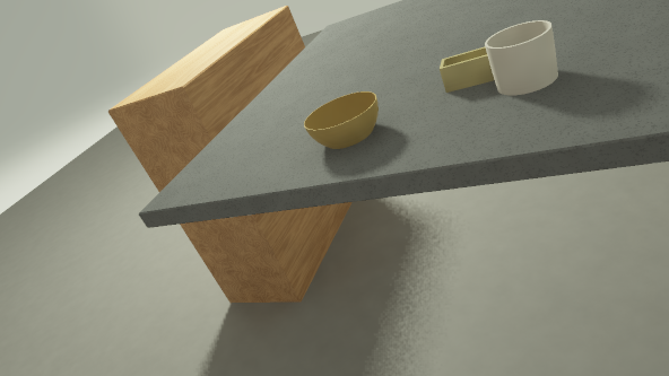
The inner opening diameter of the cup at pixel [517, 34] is 7 cm.
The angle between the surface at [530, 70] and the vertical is 2 degrees.
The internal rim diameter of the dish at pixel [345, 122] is 10 cm.
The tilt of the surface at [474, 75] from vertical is 0 degrees.
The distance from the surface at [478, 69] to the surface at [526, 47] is 10 cm.
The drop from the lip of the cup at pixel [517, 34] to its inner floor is 6 cm.
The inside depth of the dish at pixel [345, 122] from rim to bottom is 3 cm.
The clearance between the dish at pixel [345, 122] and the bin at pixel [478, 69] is 9 cm.
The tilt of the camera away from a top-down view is 63 degrees.
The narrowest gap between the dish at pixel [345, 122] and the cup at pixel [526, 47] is 14 cm.
